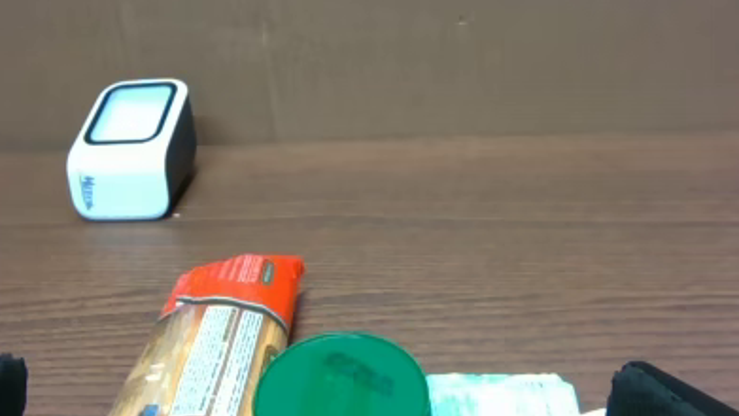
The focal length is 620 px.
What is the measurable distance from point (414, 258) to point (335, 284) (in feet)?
0.201

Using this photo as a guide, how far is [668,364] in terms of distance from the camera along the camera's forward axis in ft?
1.132

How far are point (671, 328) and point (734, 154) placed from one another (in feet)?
0.847

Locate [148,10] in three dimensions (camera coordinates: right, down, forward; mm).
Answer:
(-222, -198, 586)

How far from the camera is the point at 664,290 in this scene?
39.8 centimetres

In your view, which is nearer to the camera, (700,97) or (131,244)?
(131,244)

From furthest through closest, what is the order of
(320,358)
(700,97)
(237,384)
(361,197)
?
(700,97), (361,197), (237,384), (320,358)

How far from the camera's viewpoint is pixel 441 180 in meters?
0.544

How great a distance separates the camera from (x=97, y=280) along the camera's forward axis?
0.441 m

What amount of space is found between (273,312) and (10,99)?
1.626 ft

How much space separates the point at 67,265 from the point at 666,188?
0.476 m

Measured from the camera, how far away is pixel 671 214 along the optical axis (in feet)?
1.552

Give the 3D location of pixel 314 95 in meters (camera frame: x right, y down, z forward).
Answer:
(-0.056, -0.114, 0.615)

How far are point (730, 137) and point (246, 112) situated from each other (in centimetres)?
46.1

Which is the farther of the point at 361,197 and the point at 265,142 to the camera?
the point at 265,142

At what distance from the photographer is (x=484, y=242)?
455mm

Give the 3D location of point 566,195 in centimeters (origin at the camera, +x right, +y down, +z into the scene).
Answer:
(15.7, -1.1, 50.8)

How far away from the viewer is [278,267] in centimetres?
37.8

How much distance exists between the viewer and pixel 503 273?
0.422 meters

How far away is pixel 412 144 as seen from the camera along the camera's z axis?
0.613m

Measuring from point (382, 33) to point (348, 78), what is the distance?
57 mm

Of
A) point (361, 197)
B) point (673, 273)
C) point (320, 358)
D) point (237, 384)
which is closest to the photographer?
point (320, 358)
